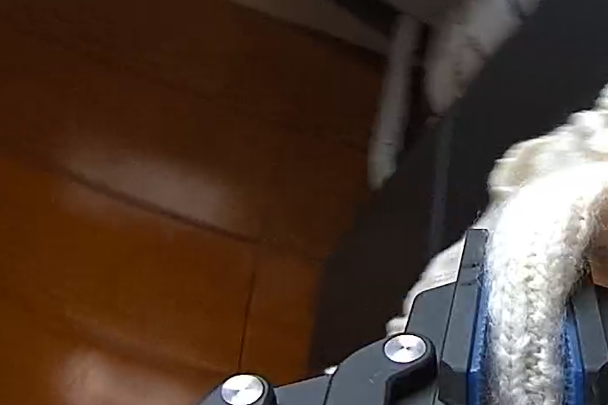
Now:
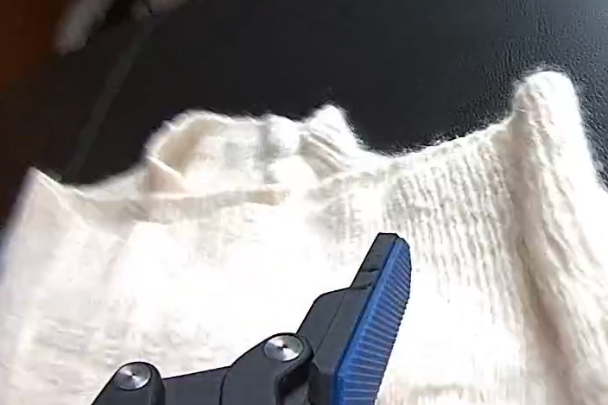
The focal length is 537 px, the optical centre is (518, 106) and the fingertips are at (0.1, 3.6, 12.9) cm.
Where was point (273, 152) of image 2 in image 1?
[586, 136]
